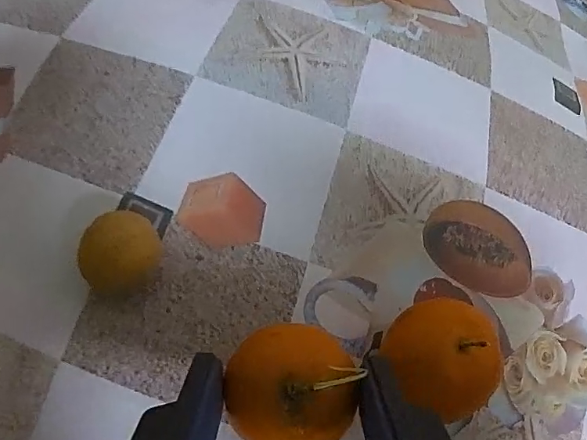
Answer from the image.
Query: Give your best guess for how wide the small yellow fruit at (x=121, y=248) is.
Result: Around 2.7 cm.
